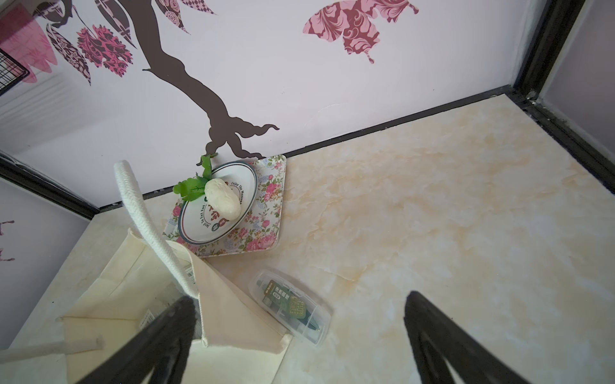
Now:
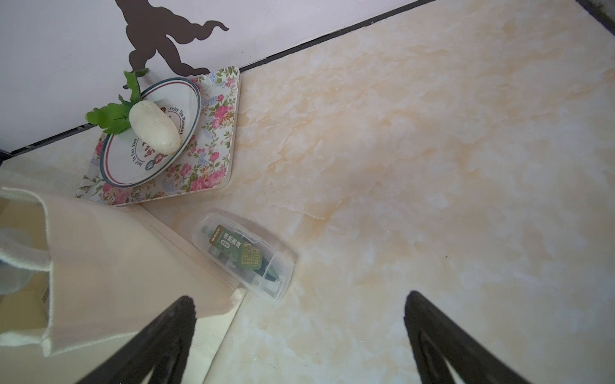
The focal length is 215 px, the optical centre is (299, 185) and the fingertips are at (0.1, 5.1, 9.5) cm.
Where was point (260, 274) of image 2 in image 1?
[304, 323]
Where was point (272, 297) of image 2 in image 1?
[313, 343]
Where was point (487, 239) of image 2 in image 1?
[483, 305]
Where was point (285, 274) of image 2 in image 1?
[324, 324]
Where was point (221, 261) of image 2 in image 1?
[272, 310]
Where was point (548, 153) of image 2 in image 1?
[525, 239]
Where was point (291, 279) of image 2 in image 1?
[328, 329]
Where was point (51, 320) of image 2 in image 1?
[203, 328]
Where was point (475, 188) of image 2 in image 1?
[471, 263]
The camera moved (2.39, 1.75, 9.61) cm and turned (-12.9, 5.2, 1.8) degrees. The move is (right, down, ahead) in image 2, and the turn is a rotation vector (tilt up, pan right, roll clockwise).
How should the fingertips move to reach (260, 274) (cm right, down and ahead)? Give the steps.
Match in image 1: (304, 323)
Lens distortion: small
With the camera's turn undone = (304, 323) rotated by (12.9, -5.2, -1.8) degrees = (288, 263)
Shift in x = 288 - 260 = 28 px
Pixels from centre = 288 - 299 = -11 px
Depth = (focal length · move right - pixels from centre · move ahead) / shift = (215 · 2.39 - (-11) · 9.61) / 28 = (513.85 - (-105.71)) / 28 = 619.56 / 28 = 22.1 cm
Right of the camera ≈ -4.1 cm
Down from the camera ≈ 8.6 cm
Offset = (right, down, depth) - fingertips = (-4.1, 8.6, 22.1) - (0.1, 5.1, 9.5) = (-4.2, 3.5, 12.6) cm
Between the fingers? no
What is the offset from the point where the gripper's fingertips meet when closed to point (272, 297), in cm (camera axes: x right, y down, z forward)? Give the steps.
Match in image 1: (313, 343)
Lens distortion: small
With the camera's turn undone = (313, 343) rotated by (12.9, -5.2, -1.8) degrees = (297, 278)
Shift in x = 297 - 272 = 25 px
Pixels from centre = 297 - 299 = -2 px
Depth = (focal length · move right - pixels from centre · move ahead) / shift = (215 · 2.39 - (-2) · 9.61) / 25 = (513.85 - (-19.22)) / 25 = 533.07 / 25 = 21.3 cm
Right of the camera ≈ -2.7 cm
Down from the camera ≈ 10.4 cm
Offset = (right, down, depth) - fingertips = (-2.7, 10.4, 21.3) - (0.1, 5.1, 9.5) = (-2.8, 5.3, 11.8) cm
Between the fingers? no
